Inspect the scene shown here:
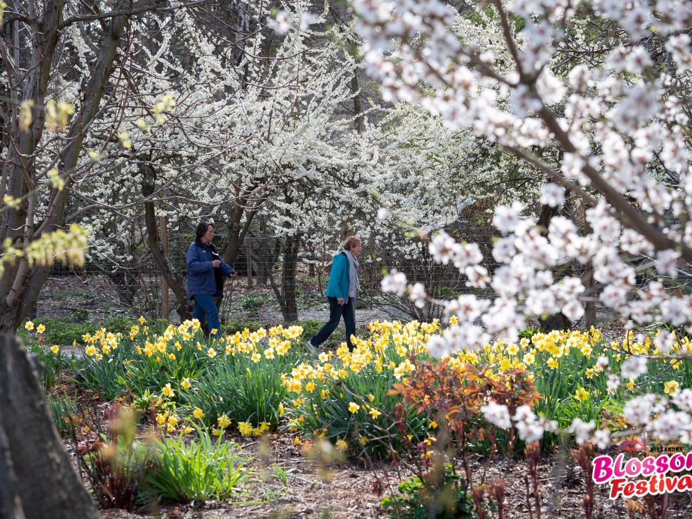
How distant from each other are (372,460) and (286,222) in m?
13.7

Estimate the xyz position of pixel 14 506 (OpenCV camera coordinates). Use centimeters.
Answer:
(-75, 56, 279)

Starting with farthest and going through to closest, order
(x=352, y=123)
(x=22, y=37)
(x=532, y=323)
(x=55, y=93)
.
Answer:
1. (x=352, y=123)
2. (x=532, y=323)
3. (x=22, y=37)
4. (x=55, y=93)

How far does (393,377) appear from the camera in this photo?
8217 mm

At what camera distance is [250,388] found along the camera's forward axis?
849cm

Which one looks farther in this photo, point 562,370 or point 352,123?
point 352,123

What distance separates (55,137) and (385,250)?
13.9m

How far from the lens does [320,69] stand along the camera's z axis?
1814cm

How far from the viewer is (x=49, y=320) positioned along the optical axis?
24830 mm

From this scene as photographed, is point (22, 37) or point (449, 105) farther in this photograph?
point (22, 37)

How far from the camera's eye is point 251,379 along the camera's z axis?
860 cm

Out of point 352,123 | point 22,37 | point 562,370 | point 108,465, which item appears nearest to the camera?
point 108,465

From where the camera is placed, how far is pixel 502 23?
11.4 feet

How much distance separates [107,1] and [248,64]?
31.9 feet

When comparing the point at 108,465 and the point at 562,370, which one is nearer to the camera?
the point at 108,465

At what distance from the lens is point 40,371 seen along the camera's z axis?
3.95m

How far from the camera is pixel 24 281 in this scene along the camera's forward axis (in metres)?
8.09

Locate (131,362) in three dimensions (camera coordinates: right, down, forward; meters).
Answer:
(-1.88, 0.91, 10.79)

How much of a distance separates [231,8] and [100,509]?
554 inches

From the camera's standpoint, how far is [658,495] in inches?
234

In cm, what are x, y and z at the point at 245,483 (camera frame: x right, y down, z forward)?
(-55, 121, 664)

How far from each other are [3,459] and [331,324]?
443 inches

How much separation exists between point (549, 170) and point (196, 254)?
1110cm
